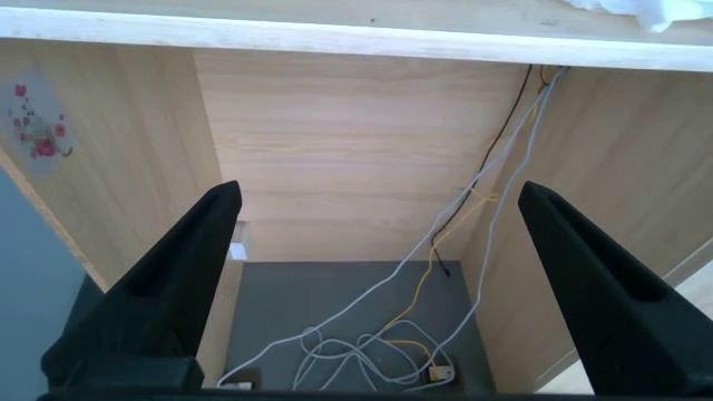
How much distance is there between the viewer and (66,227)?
39.9 centimetres

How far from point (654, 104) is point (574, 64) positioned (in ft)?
1.431

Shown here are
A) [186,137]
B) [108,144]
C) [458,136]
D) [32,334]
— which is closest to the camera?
[108,144]

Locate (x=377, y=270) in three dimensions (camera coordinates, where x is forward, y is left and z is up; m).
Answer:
(1.209, -0.064, -0.199)

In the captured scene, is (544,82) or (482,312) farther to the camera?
(482,312)

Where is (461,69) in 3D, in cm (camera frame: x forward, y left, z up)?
(78.5, -22.0, 29.4)

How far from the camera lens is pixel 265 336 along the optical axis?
1049 mm

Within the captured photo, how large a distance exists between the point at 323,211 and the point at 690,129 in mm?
781

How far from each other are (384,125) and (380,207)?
0.273m

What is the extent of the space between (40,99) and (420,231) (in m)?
0.945

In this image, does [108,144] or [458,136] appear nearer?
[108,144]

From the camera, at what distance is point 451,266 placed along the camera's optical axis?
1.232 metres

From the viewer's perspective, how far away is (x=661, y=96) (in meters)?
0.549

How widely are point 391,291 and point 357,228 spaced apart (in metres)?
0.229

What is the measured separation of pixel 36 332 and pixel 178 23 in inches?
47.75

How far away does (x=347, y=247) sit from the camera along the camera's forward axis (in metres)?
1.180

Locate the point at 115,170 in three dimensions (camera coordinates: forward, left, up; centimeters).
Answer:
(47.4, 30.9, 4.9)

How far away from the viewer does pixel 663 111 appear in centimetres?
54.4

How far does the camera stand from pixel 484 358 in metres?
1.063

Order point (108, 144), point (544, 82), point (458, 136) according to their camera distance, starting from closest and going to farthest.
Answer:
point (108, 144) < point (544, 82) < point (458, 136)

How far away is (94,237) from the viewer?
44.2 centimetres

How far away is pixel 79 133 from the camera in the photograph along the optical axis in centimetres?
40.8

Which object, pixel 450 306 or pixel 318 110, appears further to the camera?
pixel 450 306
